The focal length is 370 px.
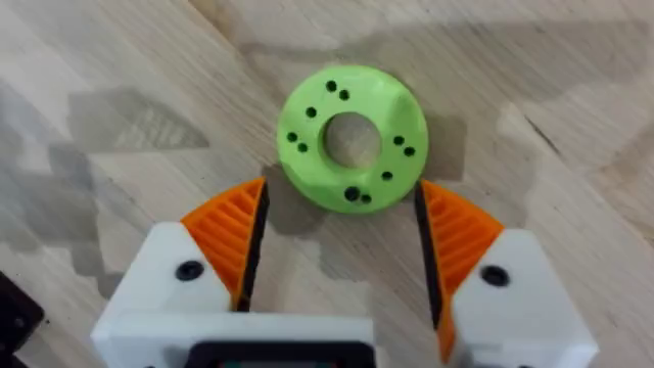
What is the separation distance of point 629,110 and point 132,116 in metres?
0.307

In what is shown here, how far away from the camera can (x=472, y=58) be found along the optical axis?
0.698ft

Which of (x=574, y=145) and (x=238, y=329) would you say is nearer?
(x=238, y=329)

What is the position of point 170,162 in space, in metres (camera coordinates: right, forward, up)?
(-0.113, 0.262, 0.012)

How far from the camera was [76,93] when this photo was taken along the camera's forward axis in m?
0.261

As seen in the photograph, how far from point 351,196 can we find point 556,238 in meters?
0.129

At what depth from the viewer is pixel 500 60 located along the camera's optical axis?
0.211 metres

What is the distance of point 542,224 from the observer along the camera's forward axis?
0.228 meters

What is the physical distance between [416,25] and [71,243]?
30.3 centimetres

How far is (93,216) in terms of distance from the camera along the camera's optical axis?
0.938ft

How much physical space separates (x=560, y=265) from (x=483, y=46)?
0.142m

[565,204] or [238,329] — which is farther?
[565,204]

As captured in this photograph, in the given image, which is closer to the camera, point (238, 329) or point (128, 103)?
point (238, 329)

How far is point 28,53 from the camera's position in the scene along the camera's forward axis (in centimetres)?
26.1

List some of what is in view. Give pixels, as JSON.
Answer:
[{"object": "lime-green plastic ring", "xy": [351, 138]}]

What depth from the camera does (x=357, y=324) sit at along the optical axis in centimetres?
10.8

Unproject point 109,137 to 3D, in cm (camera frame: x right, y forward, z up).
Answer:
(-15.7, 26.5, 3.0)

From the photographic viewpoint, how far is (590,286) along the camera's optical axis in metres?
0.232
